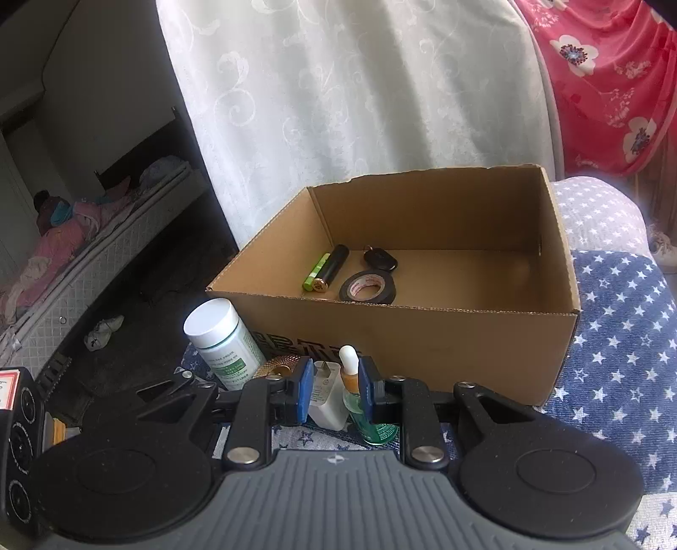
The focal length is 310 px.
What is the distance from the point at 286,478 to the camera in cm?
5.0

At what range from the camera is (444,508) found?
1.66 inches

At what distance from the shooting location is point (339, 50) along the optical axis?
27.44 inches

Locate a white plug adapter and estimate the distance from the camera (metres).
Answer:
(327,395), 0.235 metres

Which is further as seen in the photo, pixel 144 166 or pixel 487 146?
pixel 144 166

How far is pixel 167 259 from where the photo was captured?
2.040m

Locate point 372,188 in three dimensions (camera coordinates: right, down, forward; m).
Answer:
(0.046, -0.124, 0.381)

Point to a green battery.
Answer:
[310, 281]

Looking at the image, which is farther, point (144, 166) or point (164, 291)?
point (144, 166)

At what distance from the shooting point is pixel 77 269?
4.409 ft

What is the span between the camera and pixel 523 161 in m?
0.909

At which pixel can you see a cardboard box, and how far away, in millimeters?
(423, 338), 200 millimeters

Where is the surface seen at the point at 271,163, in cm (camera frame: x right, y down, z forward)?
(-12.5, -24.2, 57.0)

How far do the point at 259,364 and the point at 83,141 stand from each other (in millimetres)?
3643

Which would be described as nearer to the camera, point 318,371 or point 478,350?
point 478,350

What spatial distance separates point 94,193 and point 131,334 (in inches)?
97.66

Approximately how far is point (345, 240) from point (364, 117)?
0.570m

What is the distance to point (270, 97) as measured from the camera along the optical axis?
0.521 meters

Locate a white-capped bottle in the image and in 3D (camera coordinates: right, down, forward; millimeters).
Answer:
(223, 342), at (-96, 46, 258)

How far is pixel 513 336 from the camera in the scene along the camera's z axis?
16.4cm

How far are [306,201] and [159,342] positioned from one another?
1323 millimetres

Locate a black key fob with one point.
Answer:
(381, 259)
